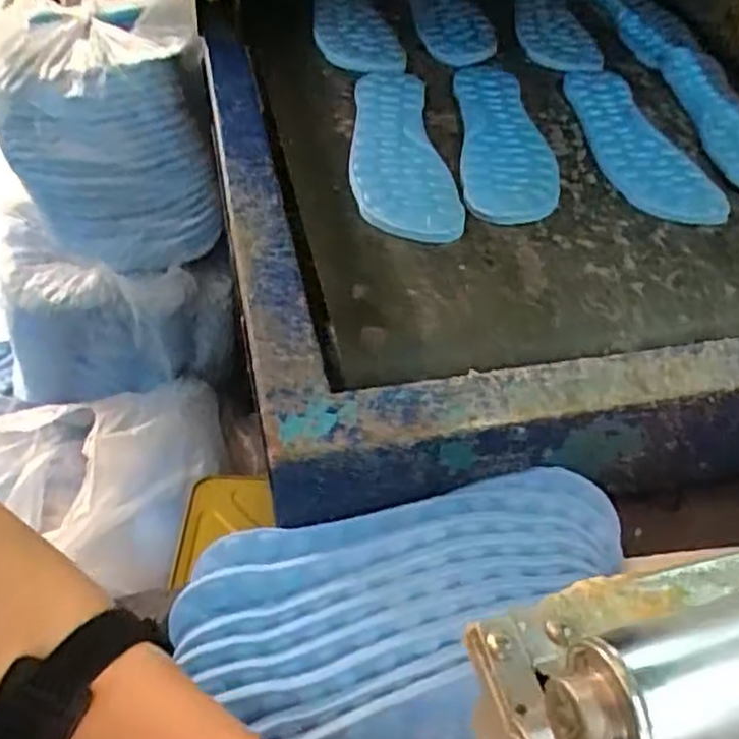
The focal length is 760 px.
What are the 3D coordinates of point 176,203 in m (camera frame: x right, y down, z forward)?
(-0.229, -0.198, 0.931)

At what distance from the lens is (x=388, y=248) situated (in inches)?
22.12

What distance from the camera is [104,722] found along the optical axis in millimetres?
309

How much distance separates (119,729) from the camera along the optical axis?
306 mm

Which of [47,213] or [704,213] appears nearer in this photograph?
[704,213]

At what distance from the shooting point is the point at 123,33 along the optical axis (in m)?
0.920

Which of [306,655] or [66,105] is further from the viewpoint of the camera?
[66,105]

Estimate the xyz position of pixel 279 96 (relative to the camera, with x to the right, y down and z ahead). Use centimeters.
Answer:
(-8.4, -25.7, 73.2)

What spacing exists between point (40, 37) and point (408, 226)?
677mm

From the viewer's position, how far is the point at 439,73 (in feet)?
2.584

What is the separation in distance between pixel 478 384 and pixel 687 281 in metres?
0.213

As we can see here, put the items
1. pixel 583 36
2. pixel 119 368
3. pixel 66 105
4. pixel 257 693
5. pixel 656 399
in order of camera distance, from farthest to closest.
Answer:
pixel 119 368 → pixel 66 105 → pixel 583 36 → pixel 656 399 → pixel 257 693

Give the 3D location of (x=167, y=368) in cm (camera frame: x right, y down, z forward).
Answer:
(-26.5, 0.0, 102.0)

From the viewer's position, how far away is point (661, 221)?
0.609 metres

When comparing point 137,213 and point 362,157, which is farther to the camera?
point 137,213

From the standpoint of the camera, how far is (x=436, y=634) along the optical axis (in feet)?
1.332

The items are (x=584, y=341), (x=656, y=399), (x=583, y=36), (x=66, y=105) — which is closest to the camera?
(x=656, y=399)

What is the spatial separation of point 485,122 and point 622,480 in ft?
1.170

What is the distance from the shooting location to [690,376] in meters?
0.477

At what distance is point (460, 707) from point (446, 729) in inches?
0.53

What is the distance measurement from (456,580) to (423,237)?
0.260 metres

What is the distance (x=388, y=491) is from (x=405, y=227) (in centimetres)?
21.1

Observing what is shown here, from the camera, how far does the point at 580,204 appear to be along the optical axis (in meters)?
0.620
